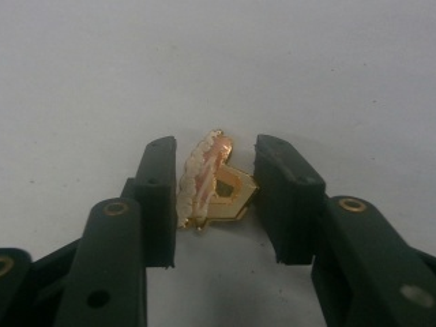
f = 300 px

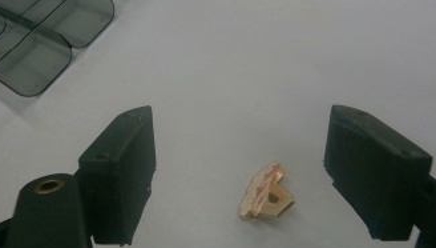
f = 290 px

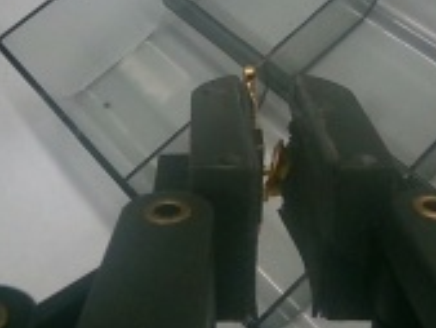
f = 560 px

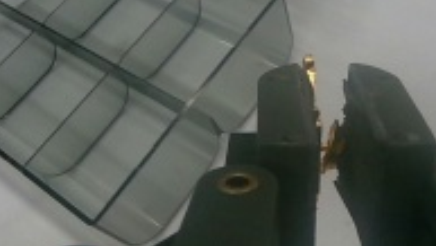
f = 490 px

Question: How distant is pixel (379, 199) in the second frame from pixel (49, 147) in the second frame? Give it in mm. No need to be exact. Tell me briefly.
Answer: ~229 millimetres

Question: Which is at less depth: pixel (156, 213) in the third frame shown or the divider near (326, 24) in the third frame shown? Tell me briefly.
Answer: pixel (156, 213) in the third frame shown

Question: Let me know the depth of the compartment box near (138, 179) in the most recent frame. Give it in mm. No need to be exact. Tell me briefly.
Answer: 188 millimetres or so.

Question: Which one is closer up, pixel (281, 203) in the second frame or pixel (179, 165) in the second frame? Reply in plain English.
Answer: Pixel (281, 203) in the second frame, by the look of it.

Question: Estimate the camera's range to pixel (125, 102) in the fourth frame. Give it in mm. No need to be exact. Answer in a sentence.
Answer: It's roughly 259 millimetres from the lens.

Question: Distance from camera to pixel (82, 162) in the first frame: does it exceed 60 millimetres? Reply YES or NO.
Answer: YES

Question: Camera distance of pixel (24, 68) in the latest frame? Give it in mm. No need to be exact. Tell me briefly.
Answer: Around 278 millimetres.

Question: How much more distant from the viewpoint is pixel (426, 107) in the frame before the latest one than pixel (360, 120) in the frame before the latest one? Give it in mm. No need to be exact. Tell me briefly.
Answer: Roughly 98 millimetres.

